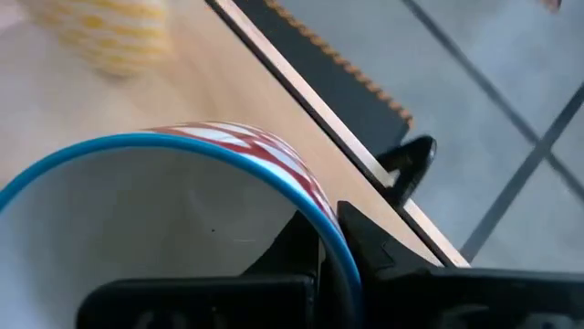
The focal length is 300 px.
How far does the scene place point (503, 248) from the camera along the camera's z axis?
1.304 meters

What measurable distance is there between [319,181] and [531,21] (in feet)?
7.201

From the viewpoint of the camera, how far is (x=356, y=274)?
0.225 feet

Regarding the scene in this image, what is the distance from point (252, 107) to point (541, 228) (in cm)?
169.2

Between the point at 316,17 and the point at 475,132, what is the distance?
3.072 feet

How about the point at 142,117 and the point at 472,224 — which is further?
the point at 472,224

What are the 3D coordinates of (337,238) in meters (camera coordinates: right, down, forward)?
(0.009, 0.017, 0.069)

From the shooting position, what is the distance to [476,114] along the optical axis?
4.786 feet

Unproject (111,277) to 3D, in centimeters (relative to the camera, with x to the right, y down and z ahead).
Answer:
(-6.8, 4.1, 10.7)

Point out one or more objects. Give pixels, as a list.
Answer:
- blue-rimmed mug [173,228]

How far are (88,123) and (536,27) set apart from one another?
7.575 ft

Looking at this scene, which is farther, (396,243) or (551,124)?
(551,124)

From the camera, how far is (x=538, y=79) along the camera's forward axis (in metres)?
1.632

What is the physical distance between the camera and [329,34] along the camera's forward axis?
1.349 meters

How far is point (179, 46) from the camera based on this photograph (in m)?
0.241

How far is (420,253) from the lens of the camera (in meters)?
0.251

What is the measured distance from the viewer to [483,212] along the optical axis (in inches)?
52.03

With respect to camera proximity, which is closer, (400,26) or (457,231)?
(457,231)
